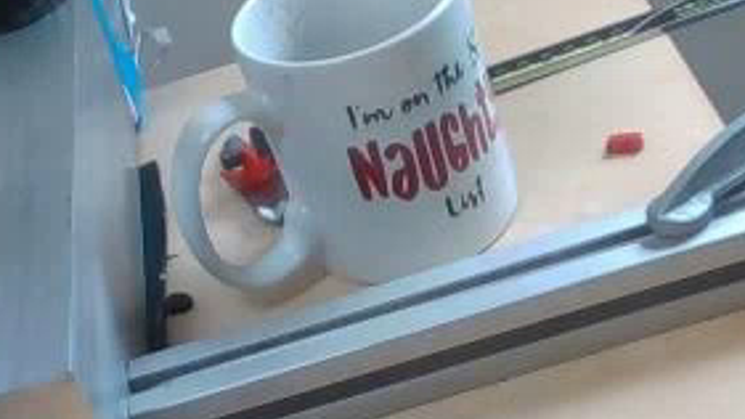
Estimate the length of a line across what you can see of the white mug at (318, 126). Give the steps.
Real size ≈ 11.2 cm
Opposite edges: (173, 167), (487, 80)
Size in pixels = √((487 - 173)² + (167 - 80)²) = 326 px
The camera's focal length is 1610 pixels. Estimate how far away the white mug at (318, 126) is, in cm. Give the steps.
Distance from the camera = focal length · real size / size in pixels = 1610 · 11.2 / 326 = 55.3 cm
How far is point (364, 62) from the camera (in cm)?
51.8
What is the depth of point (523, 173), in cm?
61.5
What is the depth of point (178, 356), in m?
0.53
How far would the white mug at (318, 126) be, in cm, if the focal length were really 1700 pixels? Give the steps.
Distance from the camera = focal length · real size / size in pixels = 1700 · 11.2 / 326 = 58.4 cm
